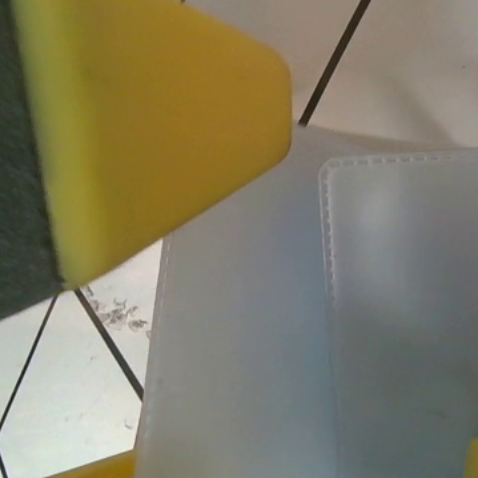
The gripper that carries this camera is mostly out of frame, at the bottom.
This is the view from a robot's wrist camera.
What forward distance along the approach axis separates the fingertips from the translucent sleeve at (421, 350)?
1.7 centimetres in the pointing direction.
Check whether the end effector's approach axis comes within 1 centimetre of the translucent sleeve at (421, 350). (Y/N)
N.
